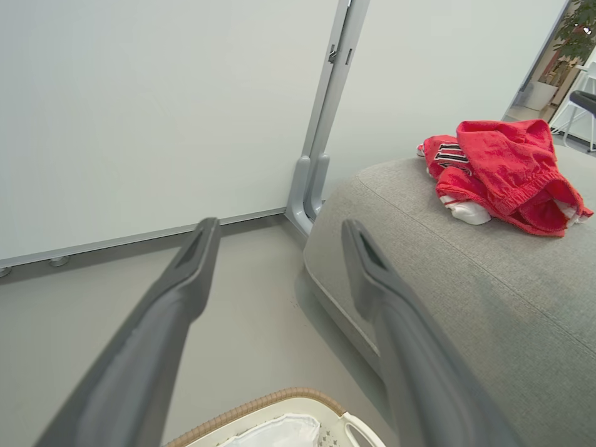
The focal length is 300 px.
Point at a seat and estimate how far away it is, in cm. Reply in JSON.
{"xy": [496, 297], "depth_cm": 36.8}
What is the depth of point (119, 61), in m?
0.495
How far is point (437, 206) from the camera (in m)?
0.462
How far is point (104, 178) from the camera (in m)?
0.596
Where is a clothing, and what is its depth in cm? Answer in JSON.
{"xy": [503, 174], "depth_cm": 38.7}
